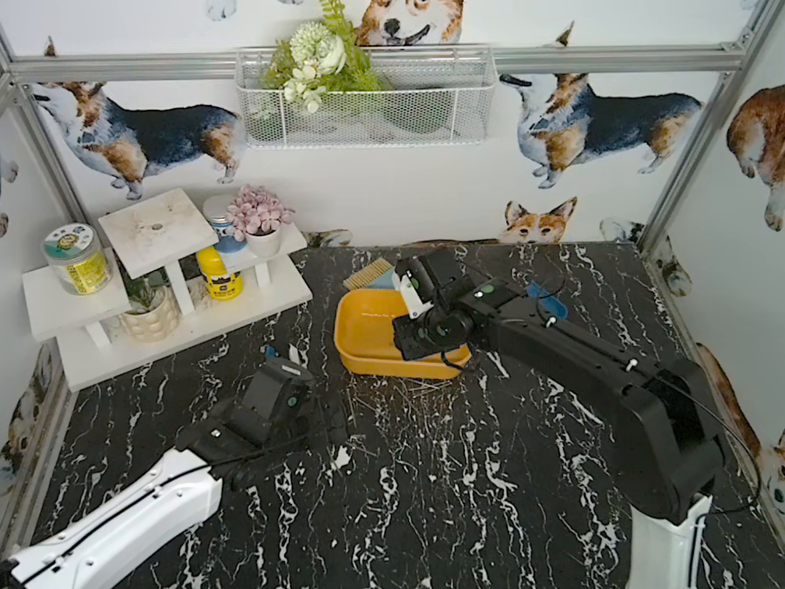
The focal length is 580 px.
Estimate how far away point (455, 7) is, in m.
0.901
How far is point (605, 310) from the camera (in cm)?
113.7
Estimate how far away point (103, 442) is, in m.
0.962
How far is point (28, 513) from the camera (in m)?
0.905
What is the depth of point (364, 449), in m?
0.952
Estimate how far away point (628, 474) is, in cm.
54.2
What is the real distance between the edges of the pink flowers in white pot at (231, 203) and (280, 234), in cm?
9.4
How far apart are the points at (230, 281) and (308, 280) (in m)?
0.164
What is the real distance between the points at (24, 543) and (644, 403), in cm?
87.5
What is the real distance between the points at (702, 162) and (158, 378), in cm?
107.6
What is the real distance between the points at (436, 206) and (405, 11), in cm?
41.2
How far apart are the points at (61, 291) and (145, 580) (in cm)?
46.8
